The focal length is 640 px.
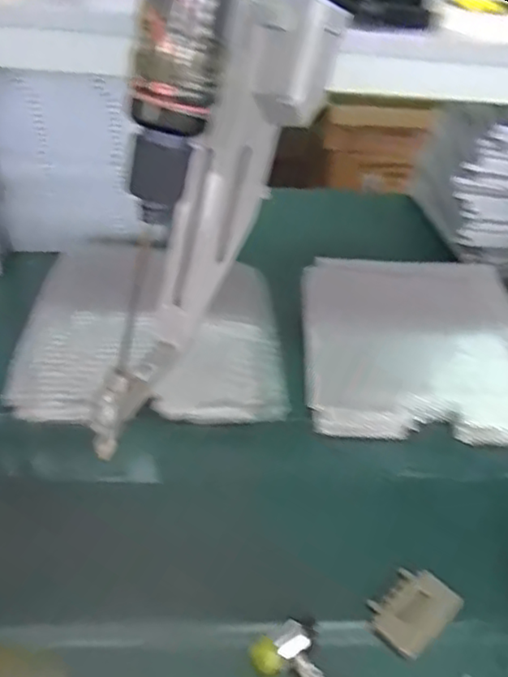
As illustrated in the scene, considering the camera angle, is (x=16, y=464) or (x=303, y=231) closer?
(x=16, y=464)

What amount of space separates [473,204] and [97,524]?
2.843 feet

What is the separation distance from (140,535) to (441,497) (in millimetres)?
554

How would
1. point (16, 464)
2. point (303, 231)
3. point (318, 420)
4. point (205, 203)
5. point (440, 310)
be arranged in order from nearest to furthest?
point (205, 203), point (318, 420), point (440, 310), point (16, 464), point (303, 231)

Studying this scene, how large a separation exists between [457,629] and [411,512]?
0.675 ft

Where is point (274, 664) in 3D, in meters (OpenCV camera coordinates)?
(0.018, 0.275, 0.537)

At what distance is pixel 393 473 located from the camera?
1.185m

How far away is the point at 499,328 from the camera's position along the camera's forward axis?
0.871 meters

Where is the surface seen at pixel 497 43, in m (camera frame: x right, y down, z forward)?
(0.198, -0.240, 0.521)

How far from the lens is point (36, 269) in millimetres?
1020

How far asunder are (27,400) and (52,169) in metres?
0.412

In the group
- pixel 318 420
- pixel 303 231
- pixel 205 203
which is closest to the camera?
pixel 205 203

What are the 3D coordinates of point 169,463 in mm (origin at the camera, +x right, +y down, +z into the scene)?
(-153, 226, 1155)

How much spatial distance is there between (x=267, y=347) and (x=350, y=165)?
1.749 meters

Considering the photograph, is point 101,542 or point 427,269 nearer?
point 427,269

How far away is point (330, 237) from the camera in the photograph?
1350 millimetres

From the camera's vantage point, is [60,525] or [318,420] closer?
[318,420]

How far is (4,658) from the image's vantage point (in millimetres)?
1065

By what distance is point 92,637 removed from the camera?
1115mm

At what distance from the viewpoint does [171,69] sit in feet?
0.814

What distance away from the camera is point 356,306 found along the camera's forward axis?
2.987ft

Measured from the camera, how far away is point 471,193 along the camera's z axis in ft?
3.381

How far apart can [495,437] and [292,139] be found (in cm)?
182.4
